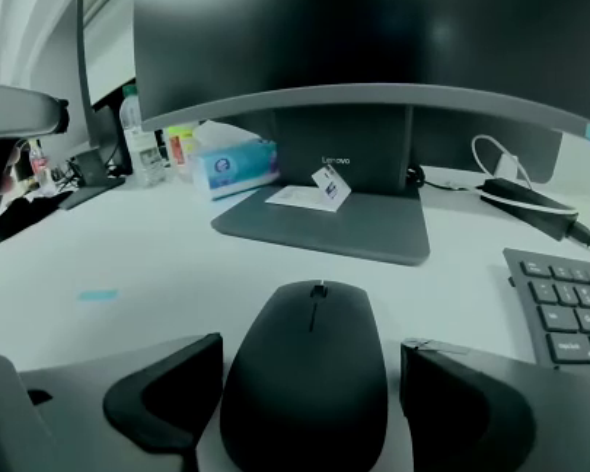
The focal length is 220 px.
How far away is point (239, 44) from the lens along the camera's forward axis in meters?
0.168

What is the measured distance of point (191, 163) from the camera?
0.340 meters

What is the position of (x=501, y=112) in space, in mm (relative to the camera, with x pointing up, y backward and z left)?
(93, -111, -154)

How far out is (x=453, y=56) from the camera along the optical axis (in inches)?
4.31

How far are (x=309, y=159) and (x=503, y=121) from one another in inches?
13.68

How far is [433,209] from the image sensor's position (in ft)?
0.752

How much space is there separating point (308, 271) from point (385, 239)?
70 mm

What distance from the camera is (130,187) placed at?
0.470 meters

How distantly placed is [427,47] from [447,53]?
0.016 m

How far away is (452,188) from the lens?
27.5 cm

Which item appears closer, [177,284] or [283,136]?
[177,284]

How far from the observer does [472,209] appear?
8.73 inches

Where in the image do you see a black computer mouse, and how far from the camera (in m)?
[305,388], 0.079 m

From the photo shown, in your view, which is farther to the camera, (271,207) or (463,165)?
(463,165)

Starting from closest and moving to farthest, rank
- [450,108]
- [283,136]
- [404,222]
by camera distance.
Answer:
[450,108], [404,222], [283,136]

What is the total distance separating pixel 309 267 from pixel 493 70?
0.681ft

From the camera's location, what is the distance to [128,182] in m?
0.518

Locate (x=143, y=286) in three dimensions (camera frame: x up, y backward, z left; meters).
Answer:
(-0.042, -0.162, 0.125)
